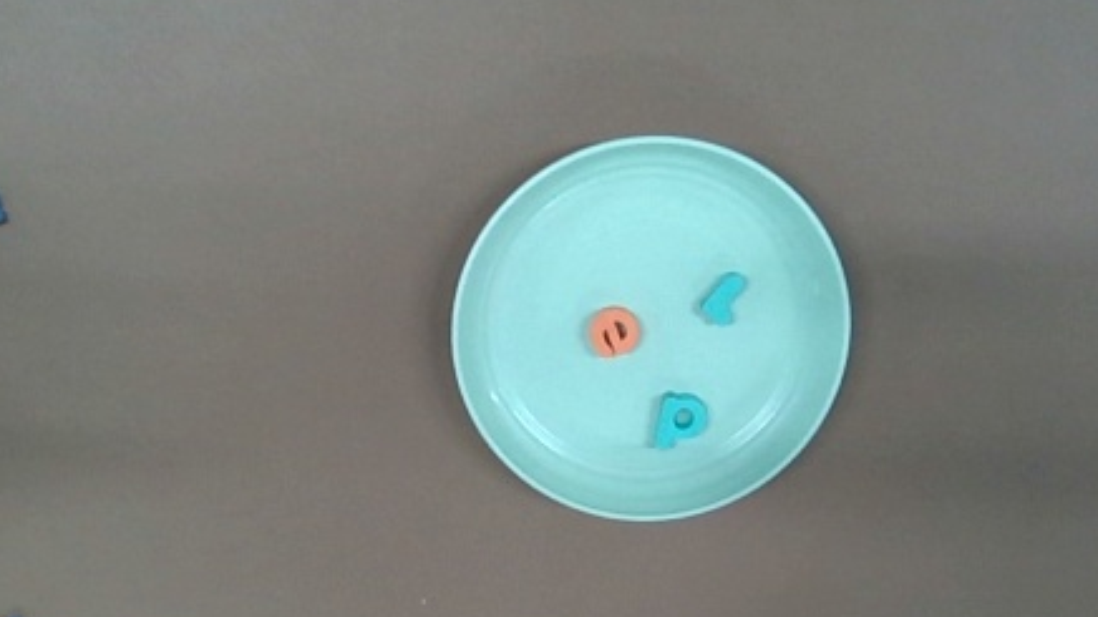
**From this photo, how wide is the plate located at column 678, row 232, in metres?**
0.196 meters wide.

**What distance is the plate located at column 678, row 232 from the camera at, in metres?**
Roughly 0.489 meters.

